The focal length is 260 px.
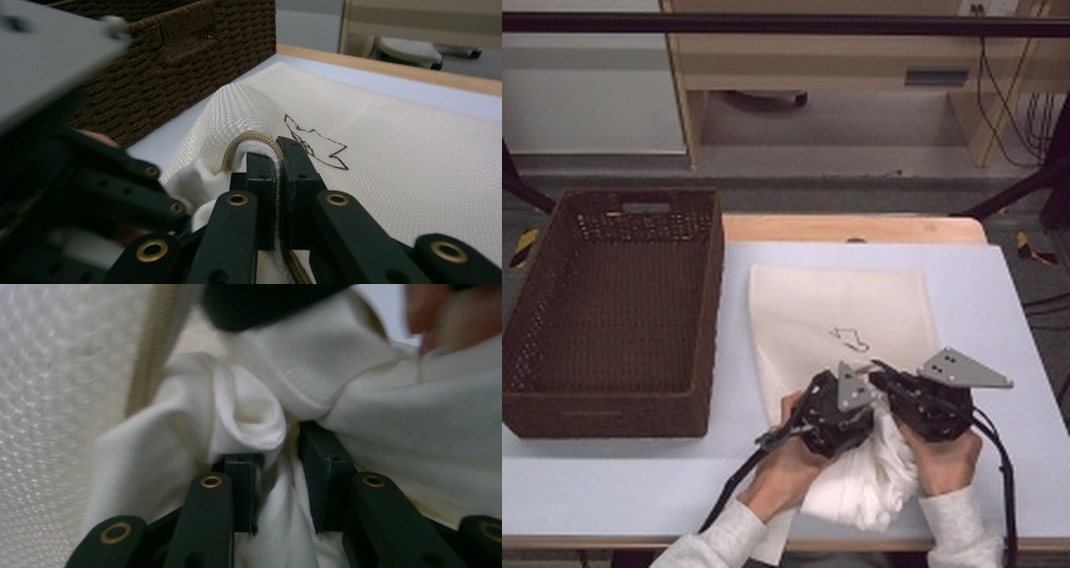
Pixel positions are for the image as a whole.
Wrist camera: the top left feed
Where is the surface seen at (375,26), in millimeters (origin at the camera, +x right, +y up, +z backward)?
(622, 572, -1269)

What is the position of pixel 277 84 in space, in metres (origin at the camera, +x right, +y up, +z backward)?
(0.039, 0.082, -0.367)

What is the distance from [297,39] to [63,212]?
1.58 meters

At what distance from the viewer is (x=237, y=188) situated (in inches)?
3.43

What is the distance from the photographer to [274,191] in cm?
8.1

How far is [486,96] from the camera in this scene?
300mm

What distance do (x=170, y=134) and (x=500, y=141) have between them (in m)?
0.34

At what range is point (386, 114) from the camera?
0.29 m

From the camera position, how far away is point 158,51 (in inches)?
11.10

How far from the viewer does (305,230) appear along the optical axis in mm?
79

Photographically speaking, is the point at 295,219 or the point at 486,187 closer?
the point at 295,219

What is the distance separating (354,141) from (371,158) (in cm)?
2.7

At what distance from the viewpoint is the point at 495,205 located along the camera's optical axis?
0.19 meters

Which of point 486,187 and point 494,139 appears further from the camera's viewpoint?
point 494,139

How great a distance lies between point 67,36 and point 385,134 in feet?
0.88

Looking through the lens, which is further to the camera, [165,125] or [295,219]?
[165,125]

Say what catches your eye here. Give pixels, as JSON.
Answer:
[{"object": "cream mesh laundry bag", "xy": [391, 147]}]

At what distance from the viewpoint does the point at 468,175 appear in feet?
0.69
